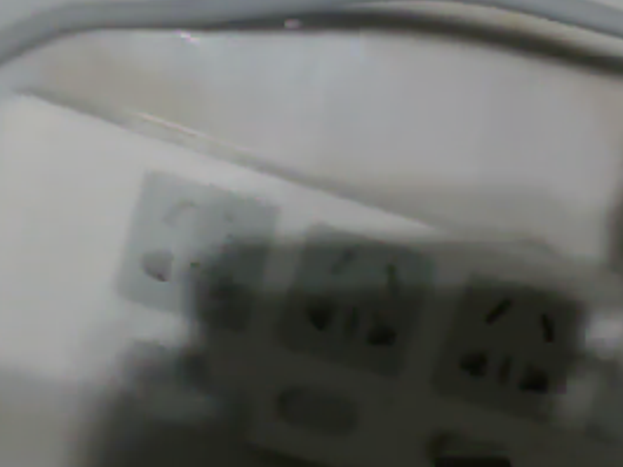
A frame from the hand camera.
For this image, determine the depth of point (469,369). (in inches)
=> 10.8 in
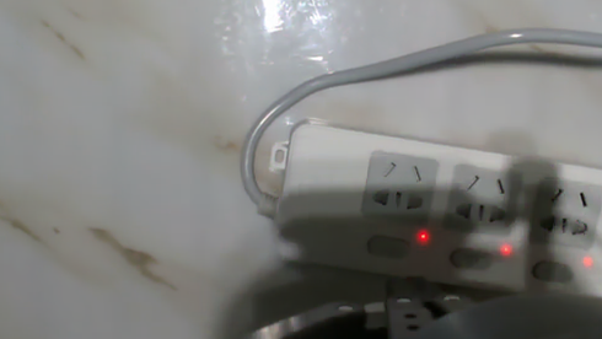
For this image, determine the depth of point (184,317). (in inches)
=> 12.4 in
